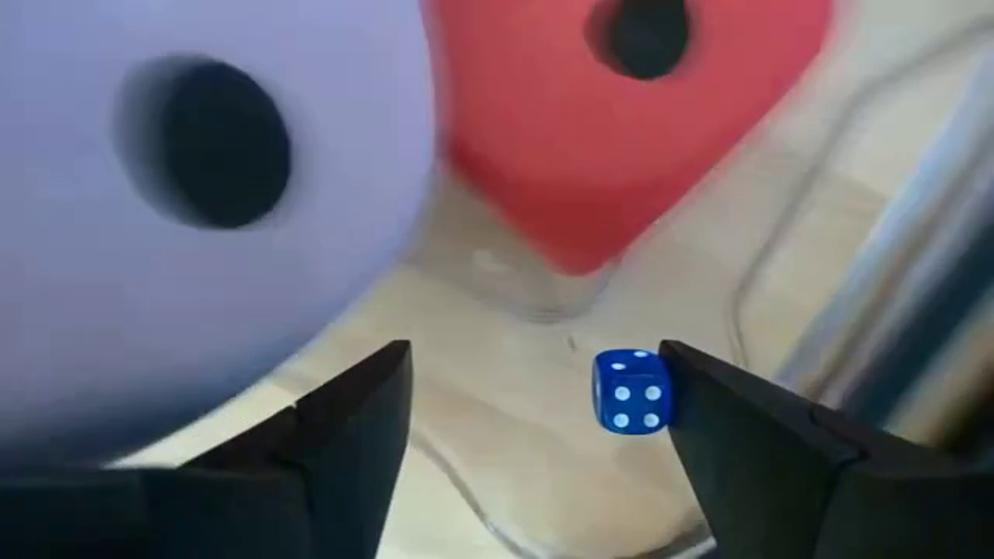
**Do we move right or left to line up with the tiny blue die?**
right

